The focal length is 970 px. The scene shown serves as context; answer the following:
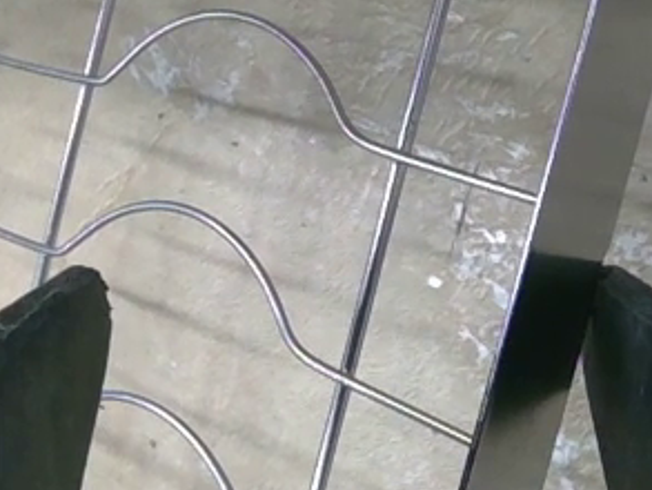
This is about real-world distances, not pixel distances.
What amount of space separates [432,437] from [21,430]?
116mm

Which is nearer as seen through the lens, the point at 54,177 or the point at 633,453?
the point at 633,453

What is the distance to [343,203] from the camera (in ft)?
0.744

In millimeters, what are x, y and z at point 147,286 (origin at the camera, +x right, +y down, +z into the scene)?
(-47, 11, 259)

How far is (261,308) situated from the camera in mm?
239

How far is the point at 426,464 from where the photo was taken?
8.36 inches

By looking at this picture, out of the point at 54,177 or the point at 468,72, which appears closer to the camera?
the point at 468,72

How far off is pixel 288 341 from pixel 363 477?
0.036 metres

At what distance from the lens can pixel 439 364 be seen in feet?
0.694

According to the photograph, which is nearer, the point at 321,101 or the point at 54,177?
the point at 321,101

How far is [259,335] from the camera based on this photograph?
0.783 ft

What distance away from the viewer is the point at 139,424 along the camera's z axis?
25.9 cm

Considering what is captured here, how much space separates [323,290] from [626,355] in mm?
112

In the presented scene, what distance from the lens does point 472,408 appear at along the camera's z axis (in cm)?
20.7

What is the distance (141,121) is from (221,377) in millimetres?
73

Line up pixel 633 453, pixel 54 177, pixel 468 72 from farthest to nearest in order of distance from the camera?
1. pixel 54 177
2. pixel 468 72
3. pixel 633 453

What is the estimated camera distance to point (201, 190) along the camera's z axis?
0.251m

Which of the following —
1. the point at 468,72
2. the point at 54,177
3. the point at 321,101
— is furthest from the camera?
the point at 54,177

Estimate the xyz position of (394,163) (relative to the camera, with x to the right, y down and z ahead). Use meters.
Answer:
(0.016, -0.019, 0.219)

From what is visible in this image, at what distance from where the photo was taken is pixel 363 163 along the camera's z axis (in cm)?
22.4

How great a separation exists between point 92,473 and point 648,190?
6.57 inches

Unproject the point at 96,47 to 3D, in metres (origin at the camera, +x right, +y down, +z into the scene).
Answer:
(-0.065, -0.056, 0.273)

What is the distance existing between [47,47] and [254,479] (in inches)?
5.53
